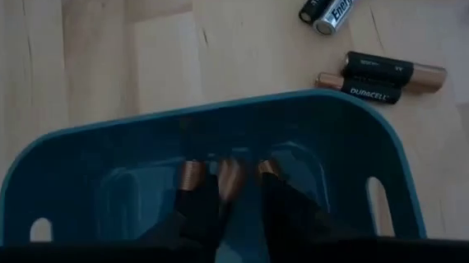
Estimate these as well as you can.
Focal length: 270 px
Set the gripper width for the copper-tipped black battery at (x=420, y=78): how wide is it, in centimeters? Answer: 1.3 cm or so.
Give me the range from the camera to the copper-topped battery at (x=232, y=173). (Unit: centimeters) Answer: It's about 14.4 cm away.
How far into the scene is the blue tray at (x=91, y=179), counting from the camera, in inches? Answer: 6.0 in, roughly.
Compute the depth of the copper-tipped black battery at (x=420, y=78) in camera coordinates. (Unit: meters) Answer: About 0.142 m from the camera.
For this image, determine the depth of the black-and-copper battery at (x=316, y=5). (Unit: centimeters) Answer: Roughly 15.6 cm.
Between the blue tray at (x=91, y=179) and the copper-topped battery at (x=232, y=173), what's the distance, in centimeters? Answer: That's roughly 8.0 cm.
